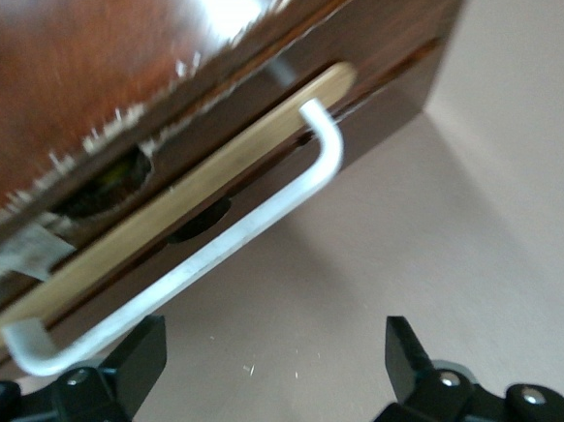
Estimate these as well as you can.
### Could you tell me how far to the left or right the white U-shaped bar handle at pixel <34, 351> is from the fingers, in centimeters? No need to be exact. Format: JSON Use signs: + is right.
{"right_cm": -10}

